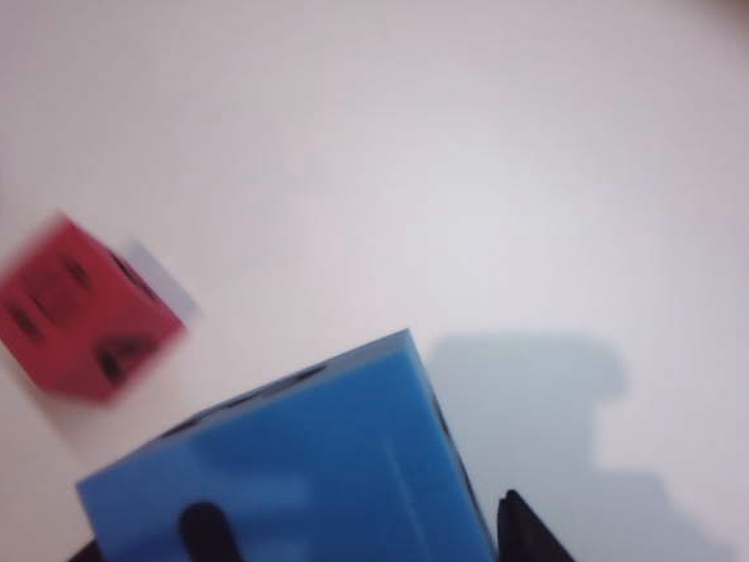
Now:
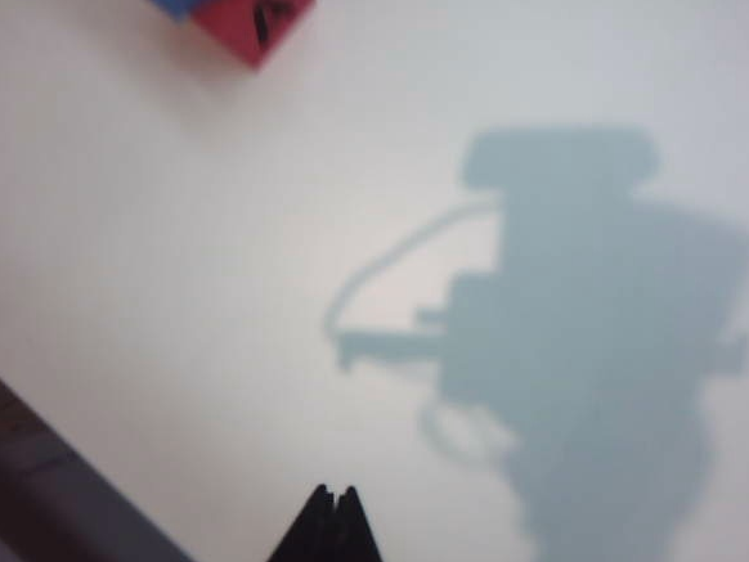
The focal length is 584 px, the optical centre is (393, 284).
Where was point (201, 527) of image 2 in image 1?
out of view
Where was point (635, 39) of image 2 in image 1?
[518, 424]
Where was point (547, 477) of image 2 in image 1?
out of view
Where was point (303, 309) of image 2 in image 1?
out of view
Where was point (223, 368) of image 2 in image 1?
out of view
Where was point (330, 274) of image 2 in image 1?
out of view
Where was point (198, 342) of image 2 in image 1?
out of view
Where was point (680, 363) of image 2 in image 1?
out of view
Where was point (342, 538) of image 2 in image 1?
on the gripper
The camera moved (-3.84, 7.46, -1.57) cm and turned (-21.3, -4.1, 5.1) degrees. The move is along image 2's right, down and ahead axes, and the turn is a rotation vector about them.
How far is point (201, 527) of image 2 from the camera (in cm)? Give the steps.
In image 1: out of view, so can't triangulate
Depth ~ 32.5 cm
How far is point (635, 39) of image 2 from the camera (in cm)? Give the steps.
In image 1: (518, 424)
Lens distortion: small
Without the rotation = (518, 424) rotated by (21.3, 4.1, -5.1) degrees = (563, 191)
Parallax in y = 191 - 39 = 152 px
Pixels from centre = 191 - 284 = -93 px
Depth = (focal length * move down - pixels from centre * move ahead) / parallax = (584 * 7.46 - (-93) * (-1.57)) / 152 = (4356.64 - 146.01) / 152 = 4210.63 / 152 = 27.7 cm
